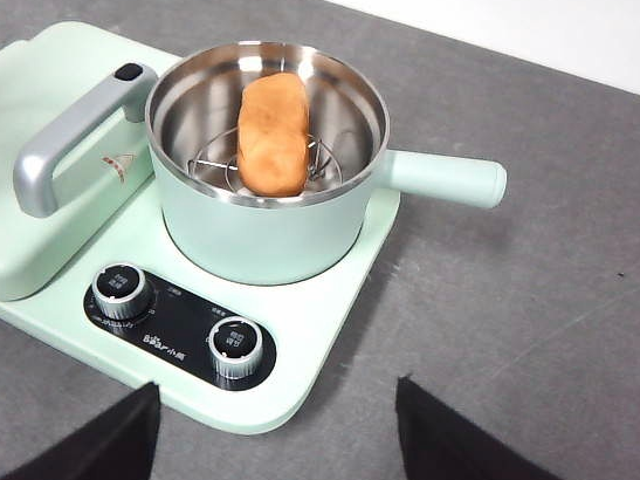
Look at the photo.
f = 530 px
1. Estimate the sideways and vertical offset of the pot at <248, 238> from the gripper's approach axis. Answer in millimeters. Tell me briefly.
Move 18 mm to the left and 26 mm down.
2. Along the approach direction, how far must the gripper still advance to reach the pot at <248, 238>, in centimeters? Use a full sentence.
The remaining forward travel before the fingers are even with the pot at <248, 238> is 21 cm.
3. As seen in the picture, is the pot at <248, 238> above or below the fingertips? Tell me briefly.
In the picture, the pot at <248, 238> is above the fingertips.
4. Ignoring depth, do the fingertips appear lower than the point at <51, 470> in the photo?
No.
